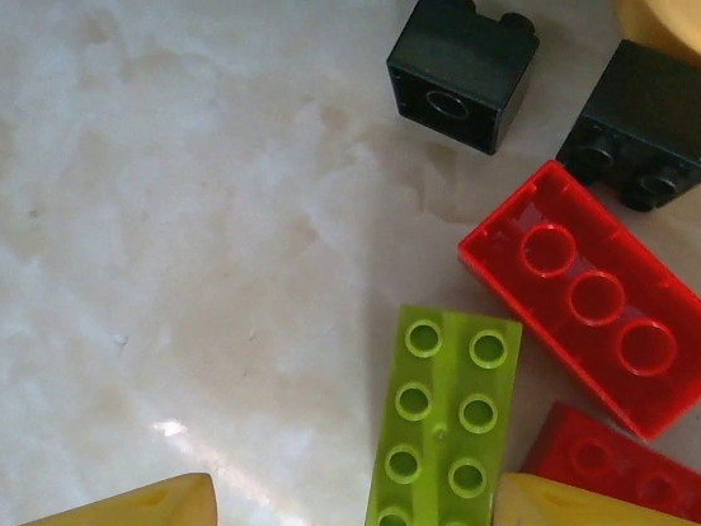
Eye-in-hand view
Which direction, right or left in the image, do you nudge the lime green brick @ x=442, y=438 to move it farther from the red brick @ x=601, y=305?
left
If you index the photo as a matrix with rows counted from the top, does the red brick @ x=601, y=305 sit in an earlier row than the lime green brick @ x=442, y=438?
yes
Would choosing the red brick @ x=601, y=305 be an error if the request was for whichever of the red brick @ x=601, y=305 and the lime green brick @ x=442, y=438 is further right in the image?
no
